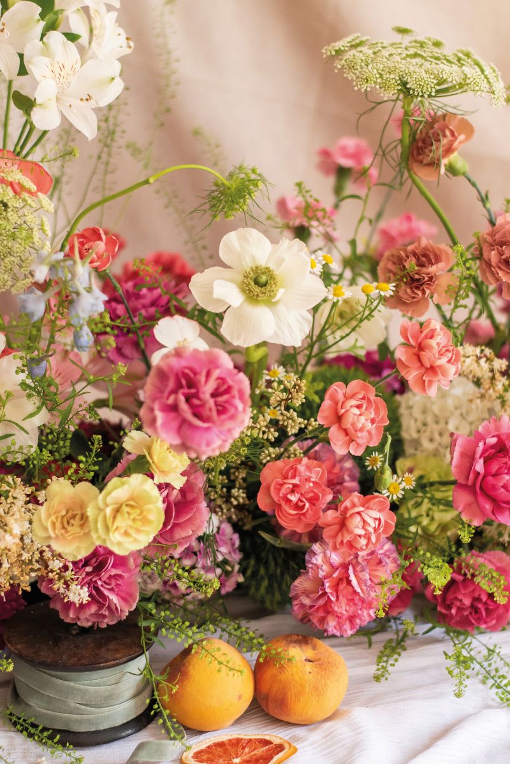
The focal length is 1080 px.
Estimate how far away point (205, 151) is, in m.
1.185
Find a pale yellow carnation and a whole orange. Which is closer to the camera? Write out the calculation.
Pale yellow carnation: at (65, 519), depth ≈ 71.9 cm
Whole orange: at (207, 686), depth ≈ 80.5 cm
Comparison: 71.9 < 80.5
Closer: pale yellow carnation
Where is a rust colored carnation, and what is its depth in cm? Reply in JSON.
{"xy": [417, 275], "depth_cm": 89.0}
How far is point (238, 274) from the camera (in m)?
0.789
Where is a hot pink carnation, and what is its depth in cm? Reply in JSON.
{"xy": [196, 401], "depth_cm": 65.7}
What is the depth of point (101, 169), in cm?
117.1
